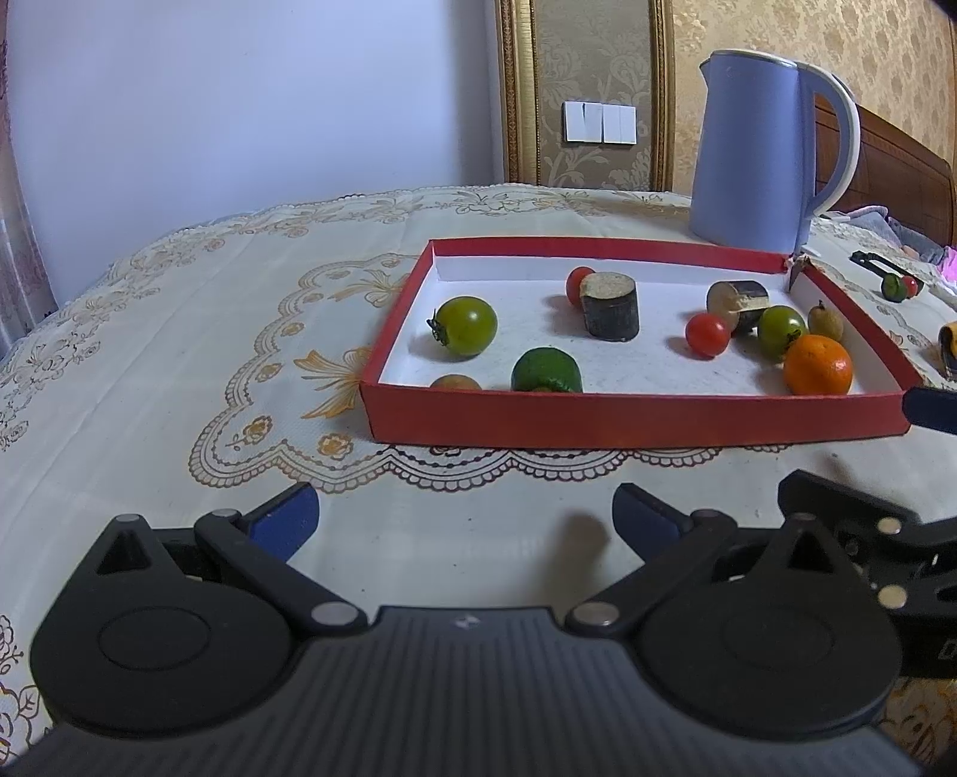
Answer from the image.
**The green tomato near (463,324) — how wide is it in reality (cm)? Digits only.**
3.3

